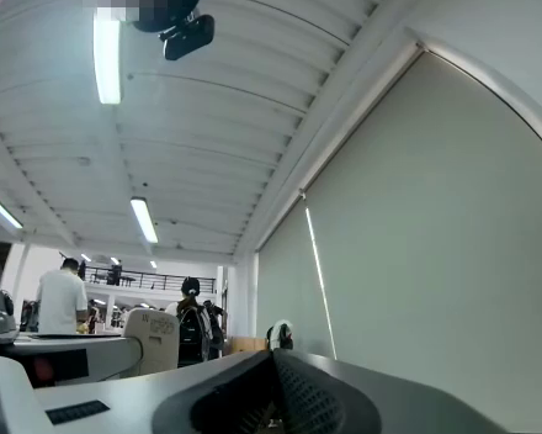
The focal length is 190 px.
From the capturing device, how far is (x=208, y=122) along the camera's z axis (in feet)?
6.813

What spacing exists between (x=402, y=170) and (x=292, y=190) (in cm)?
153.6

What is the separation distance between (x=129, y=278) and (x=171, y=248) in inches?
61.02

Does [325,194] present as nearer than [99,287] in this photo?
Yes

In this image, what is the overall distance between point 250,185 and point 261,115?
3.799ft

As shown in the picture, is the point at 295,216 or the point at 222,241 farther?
the point at 222,241

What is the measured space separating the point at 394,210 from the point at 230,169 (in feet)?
7.135

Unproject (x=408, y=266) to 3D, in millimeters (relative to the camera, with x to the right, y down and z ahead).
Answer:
(911, 297, 1030)

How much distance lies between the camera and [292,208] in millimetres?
2806

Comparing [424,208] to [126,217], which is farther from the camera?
[126,217]

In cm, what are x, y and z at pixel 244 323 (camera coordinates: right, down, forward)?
(-59.3, 231.9, 360.8)

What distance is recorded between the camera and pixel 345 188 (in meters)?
1.806

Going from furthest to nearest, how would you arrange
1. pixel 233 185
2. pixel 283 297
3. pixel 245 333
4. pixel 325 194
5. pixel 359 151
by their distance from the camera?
pixel 245 333, pixel 233 185, pixel 283 297, pixel 325 194, pixel 359 151

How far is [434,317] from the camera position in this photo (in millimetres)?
745

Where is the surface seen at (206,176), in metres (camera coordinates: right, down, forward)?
(-0.972, -0.624, 2.764)

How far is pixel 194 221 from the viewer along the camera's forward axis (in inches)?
142.77

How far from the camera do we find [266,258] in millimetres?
3380

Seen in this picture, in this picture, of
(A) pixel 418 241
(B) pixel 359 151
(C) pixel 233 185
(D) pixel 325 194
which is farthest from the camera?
(C) pixel 233 185

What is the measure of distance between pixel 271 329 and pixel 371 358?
3.644 feet

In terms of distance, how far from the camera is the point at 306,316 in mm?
1917

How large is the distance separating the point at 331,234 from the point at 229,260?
3476 mm

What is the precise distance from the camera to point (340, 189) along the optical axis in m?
1.883

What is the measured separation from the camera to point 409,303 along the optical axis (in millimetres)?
935
